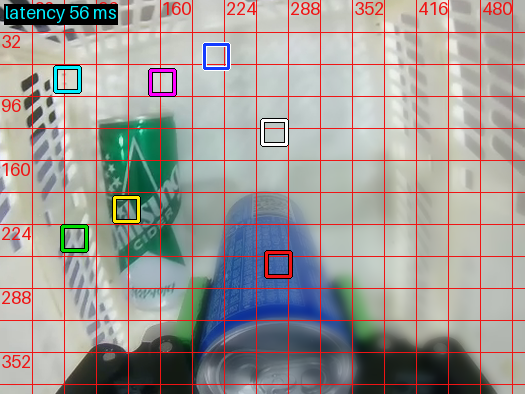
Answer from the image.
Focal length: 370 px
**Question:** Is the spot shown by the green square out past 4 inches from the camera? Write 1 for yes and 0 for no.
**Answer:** 1

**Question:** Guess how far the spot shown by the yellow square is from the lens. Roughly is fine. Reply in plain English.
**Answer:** The depth is 9 inches.

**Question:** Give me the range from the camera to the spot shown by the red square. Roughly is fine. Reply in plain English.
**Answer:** Maybe 5 inches.

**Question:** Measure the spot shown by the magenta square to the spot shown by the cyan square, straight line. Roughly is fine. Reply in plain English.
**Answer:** Estimated: 3 inches.

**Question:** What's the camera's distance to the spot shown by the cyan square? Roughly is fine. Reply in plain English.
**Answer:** 9 inches or so.

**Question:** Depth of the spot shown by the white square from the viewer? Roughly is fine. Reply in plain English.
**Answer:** Somewhere near 10 inches.

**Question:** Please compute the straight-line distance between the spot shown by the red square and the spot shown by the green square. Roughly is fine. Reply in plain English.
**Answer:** Roughly 7 inches.

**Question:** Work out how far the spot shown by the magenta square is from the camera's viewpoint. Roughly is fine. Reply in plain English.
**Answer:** It's roughly 10 inches from the lens.

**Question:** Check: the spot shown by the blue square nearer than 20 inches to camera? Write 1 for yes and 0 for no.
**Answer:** 1

